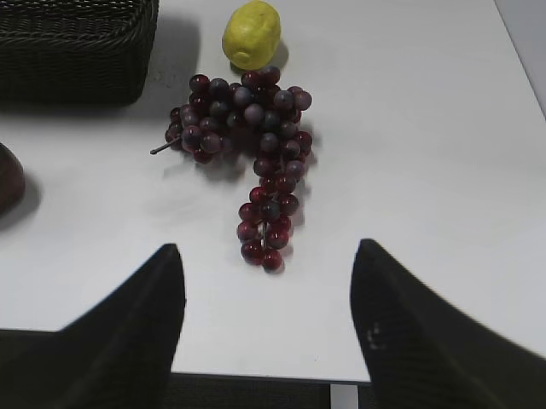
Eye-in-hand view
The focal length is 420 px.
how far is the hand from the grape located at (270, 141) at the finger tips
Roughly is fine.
Approximately 31 cm.
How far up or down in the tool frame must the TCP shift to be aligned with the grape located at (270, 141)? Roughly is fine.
6 cm down.
